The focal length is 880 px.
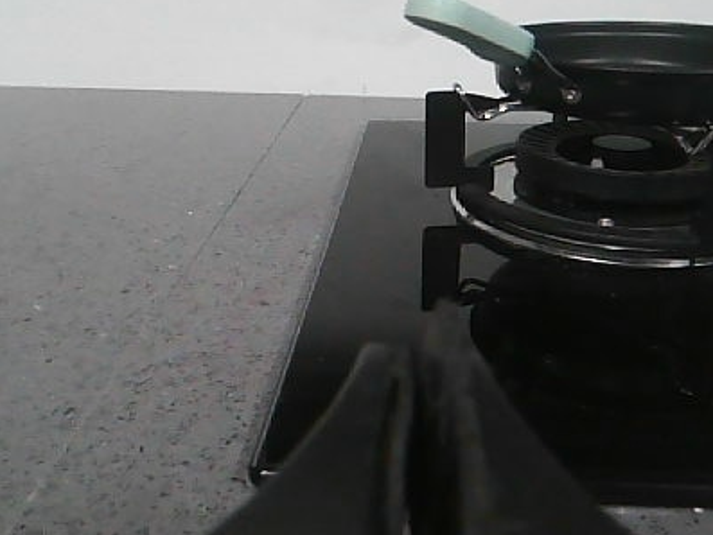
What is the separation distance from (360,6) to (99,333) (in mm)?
432

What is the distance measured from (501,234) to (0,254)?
0.235 m

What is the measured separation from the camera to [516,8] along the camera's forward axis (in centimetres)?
68.8

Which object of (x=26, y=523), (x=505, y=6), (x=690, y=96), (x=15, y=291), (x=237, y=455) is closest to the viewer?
(x=26, y=523)

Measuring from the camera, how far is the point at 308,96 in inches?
28.77

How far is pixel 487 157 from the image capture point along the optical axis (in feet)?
1.548

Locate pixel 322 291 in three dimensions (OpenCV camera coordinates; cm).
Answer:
(-1.4, 1.0, 37.4)

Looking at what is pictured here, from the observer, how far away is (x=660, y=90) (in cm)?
36.4

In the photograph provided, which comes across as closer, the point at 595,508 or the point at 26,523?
the point at 595,508

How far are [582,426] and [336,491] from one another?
212mm

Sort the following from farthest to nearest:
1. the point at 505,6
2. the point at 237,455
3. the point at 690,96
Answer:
the point at 505,6, the point at 690,96, the point at 237,455

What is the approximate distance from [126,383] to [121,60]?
1.585 ft

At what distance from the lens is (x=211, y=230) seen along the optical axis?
1.479 ft

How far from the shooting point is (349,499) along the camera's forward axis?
0.264 feet

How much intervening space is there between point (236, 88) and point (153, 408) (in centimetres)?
48.1

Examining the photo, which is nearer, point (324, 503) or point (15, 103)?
point (324, 503)

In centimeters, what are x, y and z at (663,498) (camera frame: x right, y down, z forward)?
(8.8, 6.6, 25.1)

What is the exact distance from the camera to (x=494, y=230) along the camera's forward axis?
0.417m

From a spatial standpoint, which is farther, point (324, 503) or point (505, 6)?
point (505, 6)

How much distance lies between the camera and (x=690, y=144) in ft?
1.254

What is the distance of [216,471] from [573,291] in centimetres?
17.2

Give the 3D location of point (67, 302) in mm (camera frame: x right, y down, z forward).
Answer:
(-119, 14, 378)

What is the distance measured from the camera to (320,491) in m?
0.083
